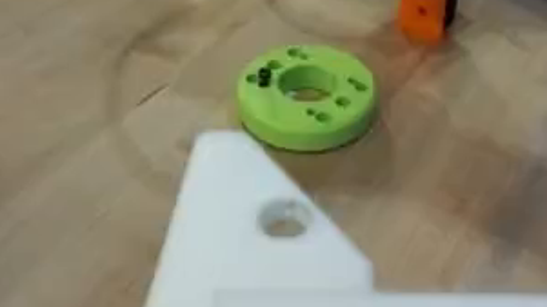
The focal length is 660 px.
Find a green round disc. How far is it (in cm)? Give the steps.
Position in the image: (306, 88)
Opposite edges: (237, 98), (375, 98)
Apparent size = 375 - 237 = 138 px
Real size ≈ 8.5 cm
Distance from the camera = focal length × real size / apparent size = 660 × 8.5 / 138 = 40.7 cm
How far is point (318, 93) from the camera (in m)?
0.439
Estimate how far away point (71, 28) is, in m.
0.490
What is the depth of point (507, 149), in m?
0.414
